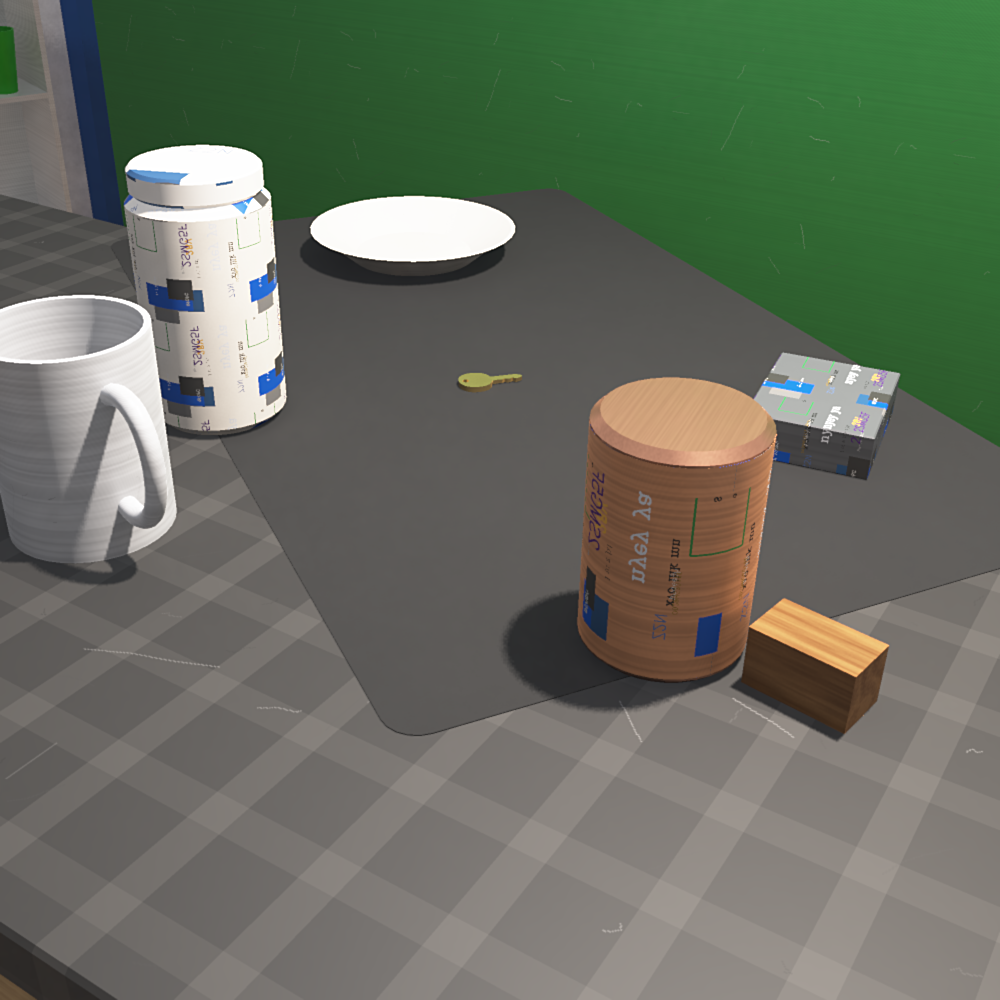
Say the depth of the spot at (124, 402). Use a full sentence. The distance from the camera to the spot at (124, 402) is 544 millimeters.
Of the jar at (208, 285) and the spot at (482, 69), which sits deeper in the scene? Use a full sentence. Given the jar at (208, 285) and the spot at (482, 69), the farther one from the lens is the spot at (482, 69).
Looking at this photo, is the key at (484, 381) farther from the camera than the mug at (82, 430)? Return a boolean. True
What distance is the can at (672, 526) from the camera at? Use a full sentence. The distance between the lens and the can at (672, 526) is 477 millimeters.
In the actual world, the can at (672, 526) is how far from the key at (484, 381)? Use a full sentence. The vector from the can at (672, 526) to the key at (484, 381) has a length of 310 millimeters.
